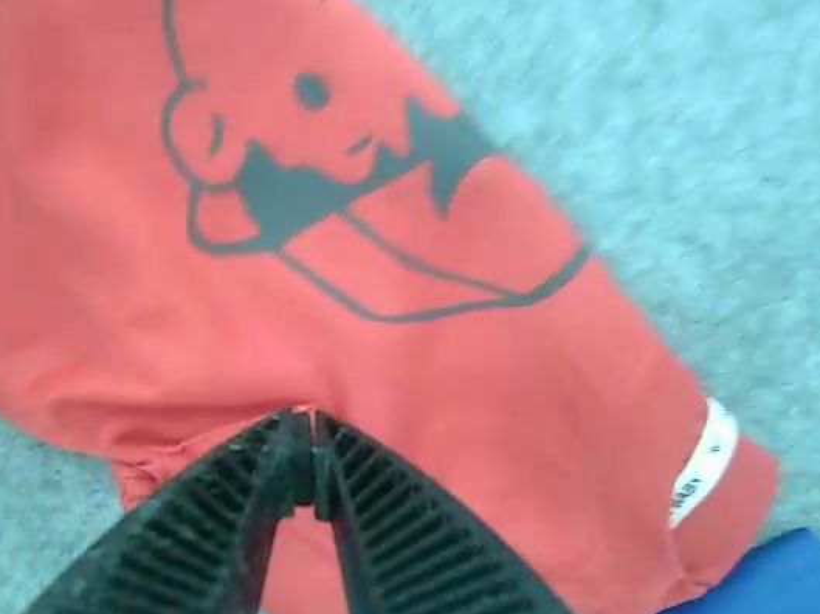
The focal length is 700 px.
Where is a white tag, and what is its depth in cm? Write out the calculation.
Pixel: (709, 461)
Endpoints: (684, 518), (726, 411)
Size in pixels = √((726 − 684)² + (518 − 411)²) = 115 px
True size ≈ 3.3 cm
Distance = focal length × true size / size in pixels = 700 × 3.3 / 115 = 20.1 cm
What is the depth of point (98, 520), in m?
0.216
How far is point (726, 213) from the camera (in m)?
0.213
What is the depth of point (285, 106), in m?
0.191
